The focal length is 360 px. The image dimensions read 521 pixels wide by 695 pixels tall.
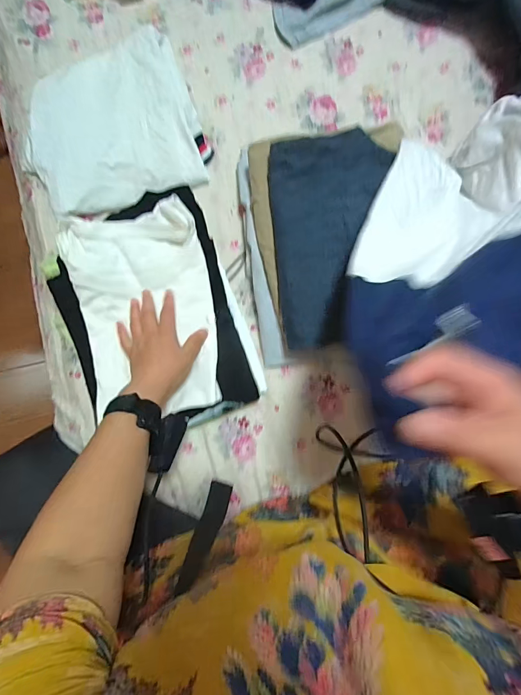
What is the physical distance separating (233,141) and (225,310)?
0.266 metres

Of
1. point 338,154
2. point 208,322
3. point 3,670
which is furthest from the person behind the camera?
point 208,322

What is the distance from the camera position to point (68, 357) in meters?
0.539

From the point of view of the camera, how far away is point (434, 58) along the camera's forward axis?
579 mm

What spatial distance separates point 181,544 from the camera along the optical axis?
0.455 metres

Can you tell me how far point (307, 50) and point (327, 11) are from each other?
61 mm

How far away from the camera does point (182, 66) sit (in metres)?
0.579

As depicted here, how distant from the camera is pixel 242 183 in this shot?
0.531 meters

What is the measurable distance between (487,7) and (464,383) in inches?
25.16

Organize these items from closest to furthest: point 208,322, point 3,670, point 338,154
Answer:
point 3,670, point 338,154, point 208,322

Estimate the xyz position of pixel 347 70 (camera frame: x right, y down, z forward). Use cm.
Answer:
(13.8, -43.7, 57.5)

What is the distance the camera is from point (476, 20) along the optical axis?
550 mm

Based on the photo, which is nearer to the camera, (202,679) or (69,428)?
(202,679)

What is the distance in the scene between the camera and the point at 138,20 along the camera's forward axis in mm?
583

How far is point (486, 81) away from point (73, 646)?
829 millimetres

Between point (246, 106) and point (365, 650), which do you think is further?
point (246, 106)

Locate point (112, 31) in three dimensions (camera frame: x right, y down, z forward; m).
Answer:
(-0.237, -0.507, 0.585)

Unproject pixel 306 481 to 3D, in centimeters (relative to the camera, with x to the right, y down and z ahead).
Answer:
(6.5, 18.9, 51.4)

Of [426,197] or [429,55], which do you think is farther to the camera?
[429,55]

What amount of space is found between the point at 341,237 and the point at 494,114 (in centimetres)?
26.5

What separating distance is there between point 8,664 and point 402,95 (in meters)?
0.765

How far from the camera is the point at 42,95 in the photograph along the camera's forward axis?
0.526m

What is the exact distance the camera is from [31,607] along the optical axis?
23.2cm
